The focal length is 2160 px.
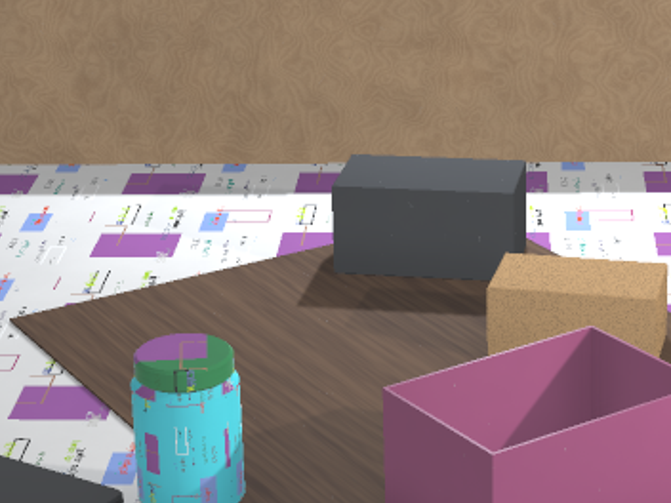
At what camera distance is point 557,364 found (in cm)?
138.9

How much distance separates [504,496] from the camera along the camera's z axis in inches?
48.94

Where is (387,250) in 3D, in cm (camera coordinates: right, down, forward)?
(4.2, -0.1, 171.8)

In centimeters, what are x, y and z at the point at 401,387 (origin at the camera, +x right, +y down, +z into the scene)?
(4.0, 8.4, 132.3)

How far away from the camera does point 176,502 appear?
4.392 ft

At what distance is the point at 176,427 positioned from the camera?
132.0cm

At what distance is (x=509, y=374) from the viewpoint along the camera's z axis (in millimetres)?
1369

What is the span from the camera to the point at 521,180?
1.726m

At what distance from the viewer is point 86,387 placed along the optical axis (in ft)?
5.077

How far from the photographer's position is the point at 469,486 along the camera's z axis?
125.7 cm

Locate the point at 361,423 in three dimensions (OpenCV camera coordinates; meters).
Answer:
(0.018, 0.118, 1.474)

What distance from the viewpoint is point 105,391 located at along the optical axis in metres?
1.536
